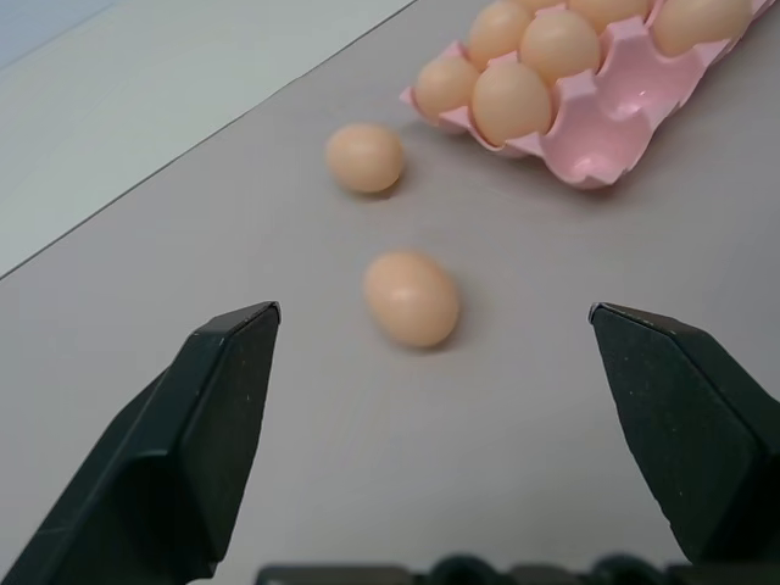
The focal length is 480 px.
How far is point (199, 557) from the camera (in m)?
0.067
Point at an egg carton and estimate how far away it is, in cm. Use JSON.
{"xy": [613, 109], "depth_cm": 24.4}
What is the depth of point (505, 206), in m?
0.250
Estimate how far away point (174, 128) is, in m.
0.378
